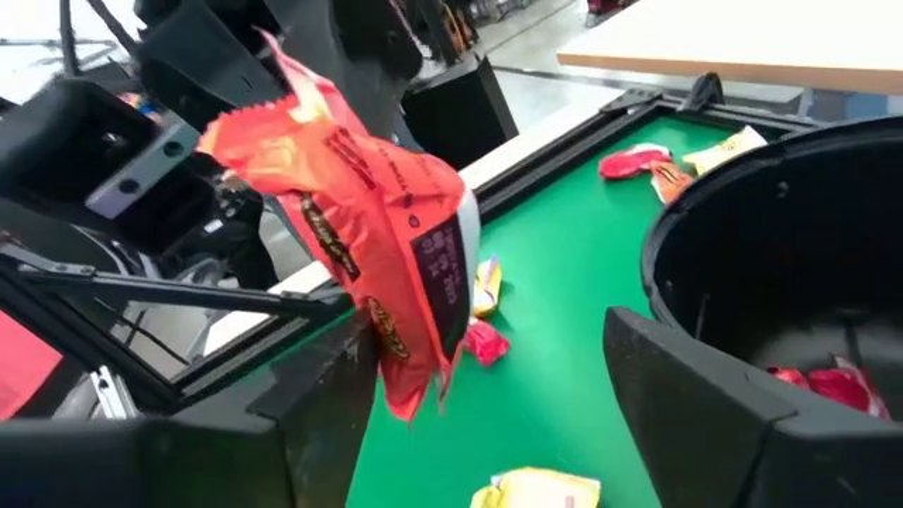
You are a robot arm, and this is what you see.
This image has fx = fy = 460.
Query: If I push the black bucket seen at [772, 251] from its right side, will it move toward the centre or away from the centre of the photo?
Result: toward the centre
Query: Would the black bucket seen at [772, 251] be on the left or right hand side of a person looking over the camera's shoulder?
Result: right
